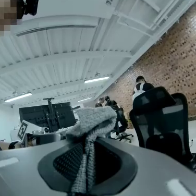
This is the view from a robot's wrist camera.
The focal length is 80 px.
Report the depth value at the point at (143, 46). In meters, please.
Approximately 2.271 m.
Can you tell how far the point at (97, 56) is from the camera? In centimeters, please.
About 225.7 cm from the camera.
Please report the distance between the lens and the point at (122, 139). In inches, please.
I'd say 96.8 in.
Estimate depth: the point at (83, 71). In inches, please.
Its depth is about 121.6 in.
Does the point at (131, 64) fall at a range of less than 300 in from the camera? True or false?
true
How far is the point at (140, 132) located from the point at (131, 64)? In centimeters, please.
Best guess: 299.0 cm.
